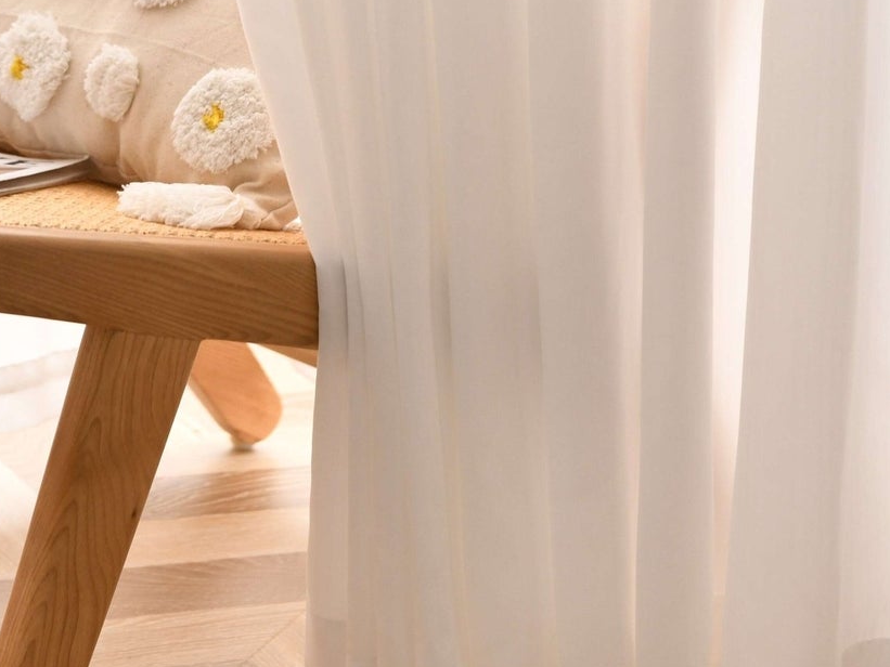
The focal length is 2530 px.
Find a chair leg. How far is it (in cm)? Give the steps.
Location: (236, 391)
Endpoints: (206, 342), (262, 439)
Size in the image = √((262 - 206)² + (439 - 342)²) = 112 px
True size ≈ 9.8 cm
Depth = focal length · true size / size in the image = 2530 · 9.8 / 112 = 221.4 cm
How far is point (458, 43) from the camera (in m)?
1.44
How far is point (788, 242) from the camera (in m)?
1.42
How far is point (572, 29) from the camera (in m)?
1.43
